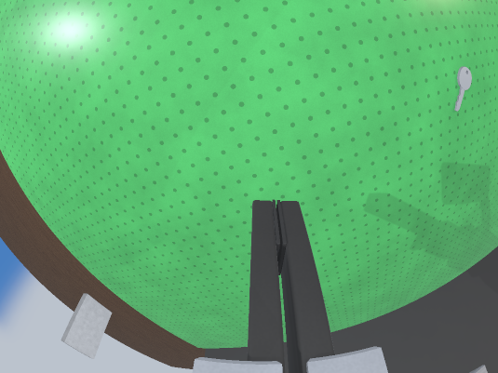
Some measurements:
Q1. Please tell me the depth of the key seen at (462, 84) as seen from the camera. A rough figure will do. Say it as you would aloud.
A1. four inches

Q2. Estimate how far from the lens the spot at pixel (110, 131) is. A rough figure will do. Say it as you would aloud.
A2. six inches

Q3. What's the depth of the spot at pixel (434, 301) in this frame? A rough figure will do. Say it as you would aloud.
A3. twelve inches

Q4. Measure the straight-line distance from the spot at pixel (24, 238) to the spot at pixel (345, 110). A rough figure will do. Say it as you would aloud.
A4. one hundred seventeen inches

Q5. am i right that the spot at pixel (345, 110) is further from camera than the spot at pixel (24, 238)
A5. nope

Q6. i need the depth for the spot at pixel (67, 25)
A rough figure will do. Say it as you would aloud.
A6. four inches

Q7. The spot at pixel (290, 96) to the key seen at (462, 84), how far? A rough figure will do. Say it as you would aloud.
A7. seven inches

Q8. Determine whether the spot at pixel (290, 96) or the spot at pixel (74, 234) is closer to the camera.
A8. the spot at pixel (290, 96)

